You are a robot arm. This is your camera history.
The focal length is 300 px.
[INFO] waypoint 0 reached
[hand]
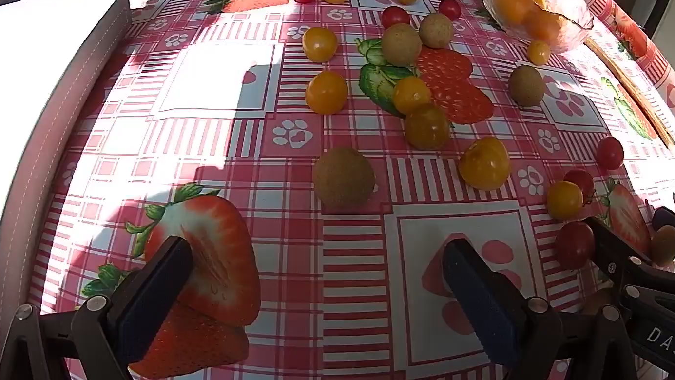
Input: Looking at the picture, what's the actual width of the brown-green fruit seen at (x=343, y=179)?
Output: 2.4 centimetres
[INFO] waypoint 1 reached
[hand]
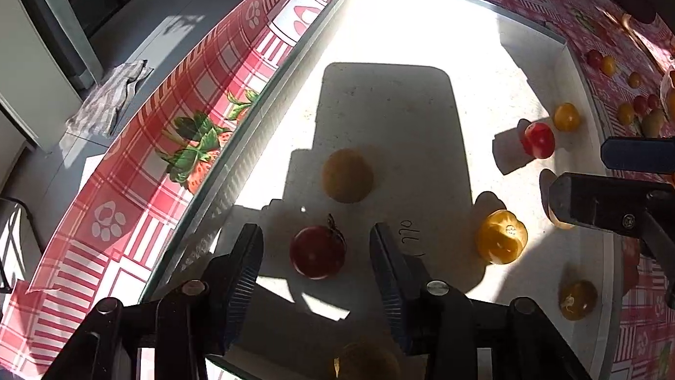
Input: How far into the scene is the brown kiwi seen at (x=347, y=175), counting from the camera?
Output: 13.3 centimetres
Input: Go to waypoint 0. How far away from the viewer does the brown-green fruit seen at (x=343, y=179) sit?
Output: 11.5 centimetres
